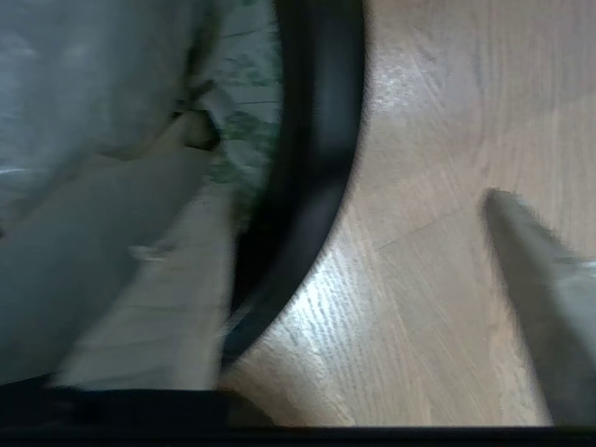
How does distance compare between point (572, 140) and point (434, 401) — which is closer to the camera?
point (572, 140)

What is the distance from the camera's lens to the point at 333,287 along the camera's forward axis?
1.751 feet

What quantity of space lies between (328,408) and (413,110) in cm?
45.0

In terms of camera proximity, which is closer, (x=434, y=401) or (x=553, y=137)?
(x=553, y=137)

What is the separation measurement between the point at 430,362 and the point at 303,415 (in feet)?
0.708

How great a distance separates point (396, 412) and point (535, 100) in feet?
1.701

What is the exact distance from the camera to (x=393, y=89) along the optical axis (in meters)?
0.461

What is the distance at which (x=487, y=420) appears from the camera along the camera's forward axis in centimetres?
73.3

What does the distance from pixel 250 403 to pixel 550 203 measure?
51.9cm

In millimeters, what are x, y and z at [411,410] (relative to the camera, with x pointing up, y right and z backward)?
(-316, 192, -660)

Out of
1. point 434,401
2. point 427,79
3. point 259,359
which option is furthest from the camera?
point 434,401

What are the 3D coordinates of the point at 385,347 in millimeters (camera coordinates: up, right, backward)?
(-185, 132, -592)

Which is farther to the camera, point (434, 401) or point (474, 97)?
point (434, 401)

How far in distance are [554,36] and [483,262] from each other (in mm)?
312

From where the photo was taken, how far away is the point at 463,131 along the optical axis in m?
0.493

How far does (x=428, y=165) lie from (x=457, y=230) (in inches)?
4.32

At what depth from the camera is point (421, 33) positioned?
1.453 ft

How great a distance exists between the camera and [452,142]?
0.495m

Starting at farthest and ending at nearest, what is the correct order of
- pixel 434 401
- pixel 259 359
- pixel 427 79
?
1. pixel 434 401
2. pixel 259 359
3. pixel 427 79

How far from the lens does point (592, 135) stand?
53.0cm

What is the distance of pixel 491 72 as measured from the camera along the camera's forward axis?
1.566 feet

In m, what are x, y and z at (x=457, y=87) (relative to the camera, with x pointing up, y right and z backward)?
(0.166, 0.195, -0.476)

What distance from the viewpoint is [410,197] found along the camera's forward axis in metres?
0.509
